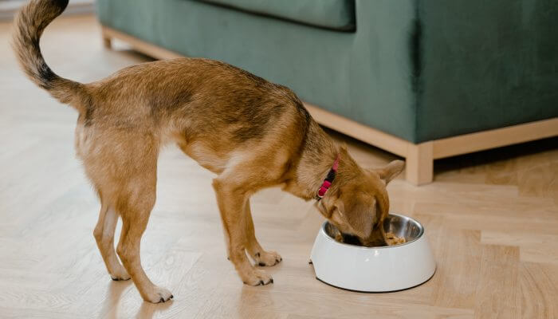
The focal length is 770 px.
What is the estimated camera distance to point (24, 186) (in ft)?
11.0

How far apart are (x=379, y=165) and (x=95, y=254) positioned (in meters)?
1.35

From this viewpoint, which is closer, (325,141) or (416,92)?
(325,141)

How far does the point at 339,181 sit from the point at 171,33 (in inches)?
108

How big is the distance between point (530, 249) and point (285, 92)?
979mm

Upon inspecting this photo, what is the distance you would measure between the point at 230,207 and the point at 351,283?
0.44 meters

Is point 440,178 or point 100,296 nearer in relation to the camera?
point 100,296

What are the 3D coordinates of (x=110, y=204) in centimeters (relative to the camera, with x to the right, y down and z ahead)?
(-52, 14, 236)

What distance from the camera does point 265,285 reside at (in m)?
2.44

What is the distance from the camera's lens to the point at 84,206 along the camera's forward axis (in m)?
3.13

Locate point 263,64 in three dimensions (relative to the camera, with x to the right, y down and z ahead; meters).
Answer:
(-0.08, -0.49, 3.96)

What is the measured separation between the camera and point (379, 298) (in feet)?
7.60

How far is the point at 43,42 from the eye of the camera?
661 cm

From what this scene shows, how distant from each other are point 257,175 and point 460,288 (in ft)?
2.33

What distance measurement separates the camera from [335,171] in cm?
241

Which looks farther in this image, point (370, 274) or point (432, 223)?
point (432, 223)

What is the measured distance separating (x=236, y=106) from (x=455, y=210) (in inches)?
40.9

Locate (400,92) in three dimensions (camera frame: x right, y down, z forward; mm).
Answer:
(491, -272, 3109)

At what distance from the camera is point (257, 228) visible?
2885mm

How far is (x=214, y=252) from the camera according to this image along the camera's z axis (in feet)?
8.77

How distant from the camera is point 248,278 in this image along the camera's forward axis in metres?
2.43
